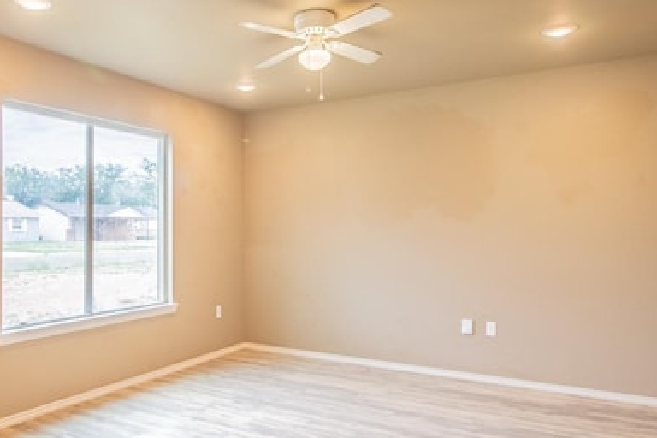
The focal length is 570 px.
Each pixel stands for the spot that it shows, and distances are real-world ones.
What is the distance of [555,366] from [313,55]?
310 cm

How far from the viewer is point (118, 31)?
3479 millimetres

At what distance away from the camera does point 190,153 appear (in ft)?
17.1

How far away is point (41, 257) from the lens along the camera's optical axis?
12.4ft

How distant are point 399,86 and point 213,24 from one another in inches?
82.2

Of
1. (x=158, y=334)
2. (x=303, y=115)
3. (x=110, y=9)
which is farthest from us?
(x=303, y=115)

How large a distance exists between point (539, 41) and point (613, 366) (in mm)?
2423

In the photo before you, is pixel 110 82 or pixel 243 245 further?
pixel 243 245

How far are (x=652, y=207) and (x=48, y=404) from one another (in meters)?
4.52

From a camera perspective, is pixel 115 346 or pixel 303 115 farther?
pixel 303 115

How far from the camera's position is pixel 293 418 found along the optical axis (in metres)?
3.74

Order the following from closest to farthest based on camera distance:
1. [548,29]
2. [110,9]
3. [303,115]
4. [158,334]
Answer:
[110,9]
[548,29]
[158,334]
[303,115]

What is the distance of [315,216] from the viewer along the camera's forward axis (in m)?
5.60

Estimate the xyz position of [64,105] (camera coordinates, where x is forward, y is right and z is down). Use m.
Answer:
(3.91, -1.90, -0.82)

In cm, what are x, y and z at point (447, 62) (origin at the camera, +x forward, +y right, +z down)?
(442, 85, -115)

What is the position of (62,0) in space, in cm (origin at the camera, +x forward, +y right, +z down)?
(298, -145, -119)

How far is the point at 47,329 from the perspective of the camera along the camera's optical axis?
12.1 feet

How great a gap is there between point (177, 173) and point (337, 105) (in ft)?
5.45

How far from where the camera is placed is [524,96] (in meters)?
4.82

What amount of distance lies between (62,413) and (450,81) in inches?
157

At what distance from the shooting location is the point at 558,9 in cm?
350

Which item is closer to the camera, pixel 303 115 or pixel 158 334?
pixel 158 334

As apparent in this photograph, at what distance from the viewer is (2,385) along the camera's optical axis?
133 inches
